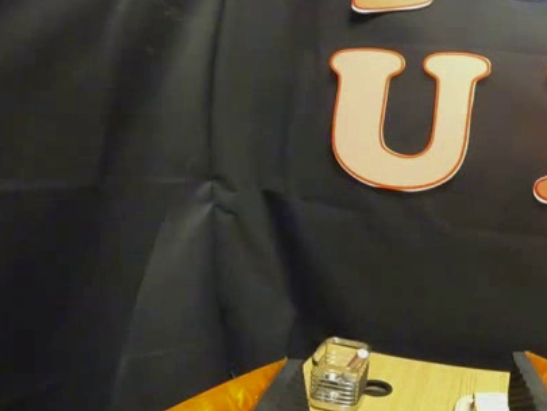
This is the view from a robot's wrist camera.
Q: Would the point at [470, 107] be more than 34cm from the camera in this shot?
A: Yep
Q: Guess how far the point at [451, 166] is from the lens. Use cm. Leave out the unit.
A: 77.3
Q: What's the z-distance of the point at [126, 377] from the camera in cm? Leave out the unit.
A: 76.3
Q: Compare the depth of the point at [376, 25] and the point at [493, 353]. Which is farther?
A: point at [376, 25]
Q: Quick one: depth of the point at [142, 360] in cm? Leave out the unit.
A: 80.8
